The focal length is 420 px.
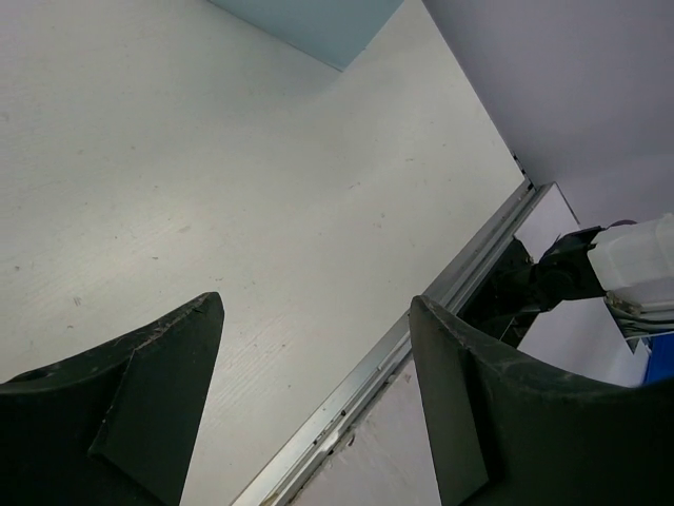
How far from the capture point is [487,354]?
89mm

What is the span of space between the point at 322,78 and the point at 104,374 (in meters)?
0.487

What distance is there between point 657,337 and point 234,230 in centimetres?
88.1

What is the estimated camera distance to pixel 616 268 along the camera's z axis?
43.9 centimetres

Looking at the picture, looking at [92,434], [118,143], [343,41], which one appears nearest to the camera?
[92,434]

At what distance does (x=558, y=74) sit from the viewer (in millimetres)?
646

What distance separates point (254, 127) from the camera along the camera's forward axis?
0.431 metres

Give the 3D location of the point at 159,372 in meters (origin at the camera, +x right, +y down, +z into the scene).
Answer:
(-0.040, 0.027, 0.097)

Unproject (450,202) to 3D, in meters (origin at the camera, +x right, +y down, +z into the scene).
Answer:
(0.169, -0.075, 0.576)

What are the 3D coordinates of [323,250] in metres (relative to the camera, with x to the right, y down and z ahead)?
(-0.006, -0.007, 0.442)

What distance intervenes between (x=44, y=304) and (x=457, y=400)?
1.025ft

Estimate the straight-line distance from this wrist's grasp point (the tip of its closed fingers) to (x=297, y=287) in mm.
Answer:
267

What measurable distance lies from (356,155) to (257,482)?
362mm

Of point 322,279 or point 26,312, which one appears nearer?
point 26,312

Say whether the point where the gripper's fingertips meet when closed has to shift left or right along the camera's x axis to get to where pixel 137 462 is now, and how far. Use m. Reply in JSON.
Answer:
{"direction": "left", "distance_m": 0.035}

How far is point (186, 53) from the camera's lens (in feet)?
1.339

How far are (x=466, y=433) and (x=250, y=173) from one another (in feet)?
1.201

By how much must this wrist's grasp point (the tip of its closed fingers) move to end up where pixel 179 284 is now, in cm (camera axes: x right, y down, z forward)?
(-12.3, 0.6, 20.4)

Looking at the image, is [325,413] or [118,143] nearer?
[118,143]

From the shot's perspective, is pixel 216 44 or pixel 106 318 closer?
pixel 106 318

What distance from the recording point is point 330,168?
0.473 meters

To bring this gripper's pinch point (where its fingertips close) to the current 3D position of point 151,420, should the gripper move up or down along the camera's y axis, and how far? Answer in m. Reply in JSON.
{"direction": "down", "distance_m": 0.020}

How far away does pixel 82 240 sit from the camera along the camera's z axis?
1.053 ft

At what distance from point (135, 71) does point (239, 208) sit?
155mm

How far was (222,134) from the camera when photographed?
0.409 metres

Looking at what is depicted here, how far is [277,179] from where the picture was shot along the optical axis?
0.432m

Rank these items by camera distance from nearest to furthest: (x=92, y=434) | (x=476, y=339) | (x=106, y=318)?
(x=92, y=434) → (x=476, y=339) → (x=106, y=318)
